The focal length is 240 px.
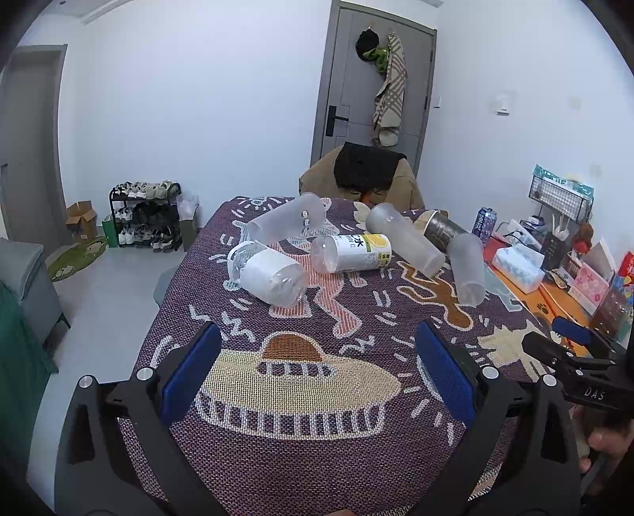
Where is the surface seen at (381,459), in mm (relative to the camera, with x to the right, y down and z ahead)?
(59, 189, 160)

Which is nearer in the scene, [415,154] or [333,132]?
[333,132]

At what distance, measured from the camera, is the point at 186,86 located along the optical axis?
4.236 feet

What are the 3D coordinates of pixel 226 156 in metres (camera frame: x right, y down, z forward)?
(-0.679, -0.732, 1.643)

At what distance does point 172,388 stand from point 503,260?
678 millimetres

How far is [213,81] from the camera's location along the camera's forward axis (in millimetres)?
1323

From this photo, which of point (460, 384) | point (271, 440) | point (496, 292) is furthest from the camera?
point (496, 292)

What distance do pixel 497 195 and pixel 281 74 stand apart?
63.14 inches

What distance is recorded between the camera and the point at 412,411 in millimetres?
207

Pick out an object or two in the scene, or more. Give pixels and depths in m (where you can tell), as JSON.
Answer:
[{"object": "yellow-labelled bottle", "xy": [353, 253], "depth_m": 0.389}, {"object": "dark cup", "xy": [442, 229], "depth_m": 0.516}, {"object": "patterned tablecloth", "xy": [301, 445], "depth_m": 0.171}, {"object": "white-labelled clear cup", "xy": [268, 274]}, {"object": "shoe rack", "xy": [145, 216], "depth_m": 1.552}, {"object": "long frosted cup", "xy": [404, 238], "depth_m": 0.464}]

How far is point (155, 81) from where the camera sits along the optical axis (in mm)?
1197

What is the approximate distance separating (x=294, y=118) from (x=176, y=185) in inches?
40.19

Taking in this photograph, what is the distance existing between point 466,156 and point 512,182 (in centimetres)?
43.7

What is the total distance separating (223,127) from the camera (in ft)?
5.001

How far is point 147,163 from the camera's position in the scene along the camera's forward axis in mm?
1526

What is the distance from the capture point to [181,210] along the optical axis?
1.639 metres

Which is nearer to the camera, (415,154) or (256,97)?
(256,97)

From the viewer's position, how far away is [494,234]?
0.759 metres
